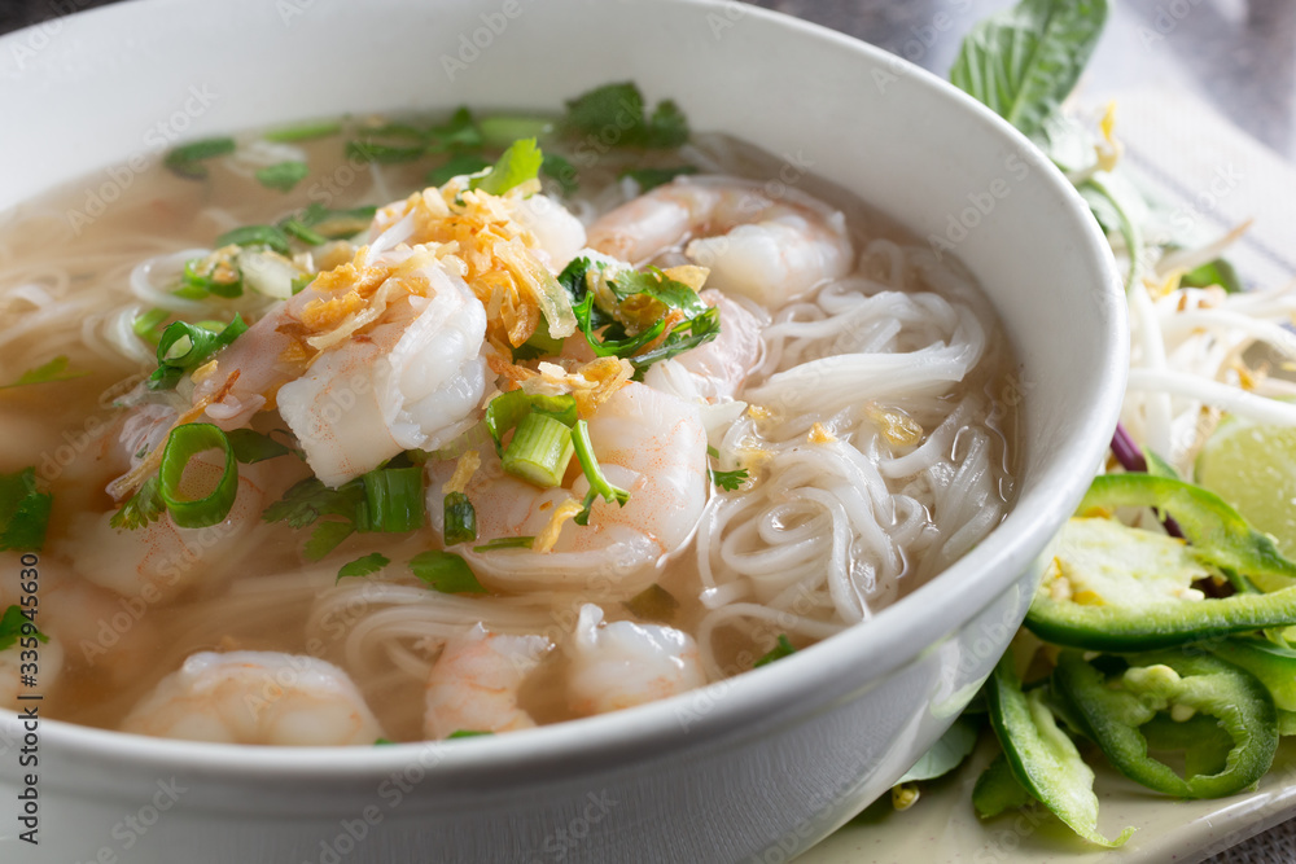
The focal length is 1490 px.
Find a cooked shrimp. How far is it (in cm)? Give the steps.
Location: (612, 534)
Endpoints: (472, 565), (705, 448)
Apparent span = sqrt((705 - 472)^2 + (565 - 448)^2) = 261 px
True span: about 4.6 cm
Depth = focal length * true span / apparent span = 1490 * 4.6 / 261 = 26.3 cm
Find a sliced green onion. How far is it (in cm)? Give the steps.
Location: (592, 474)
Endpoints: (578, 420), (589, 522)
Apparent span = sqrt((589 - 578)^2 + (522 - 420)^2) = 103 px
True span: about 1.8 cm
Depth = focal length * true span / apparent span = 1490 * 1.8 / 103 = 26.0 cm
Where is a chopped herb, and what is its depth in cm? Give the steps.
Location: (626, 118)
Endpoints: (567, 106), (687, 130)
Apparent span = sqrt((687 - 567)^2 + (130 - 106)^2) = 122 px
True span: about 3.2 cm
Depth = focal length * true span / apparent span = 1490 * 3.2 / 122 = 39.1 cm
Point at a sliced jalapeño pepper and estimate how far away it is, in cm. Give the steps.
Location: (1165, 705)
Endpoints: (1054, 682), (1277, 746)
Apparent span = sqrt((1277 - 1054)^2 + (746 - 682)^2) = 232 px
True span: about 4.2 cm
Depth = focal length * true span / apparent span = 1490 * 4.2 / 232 = 27.0 cm
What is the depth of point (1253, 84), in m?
0.525
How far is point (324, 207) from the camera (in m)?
0.367
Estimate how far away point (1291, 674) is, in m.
0.270
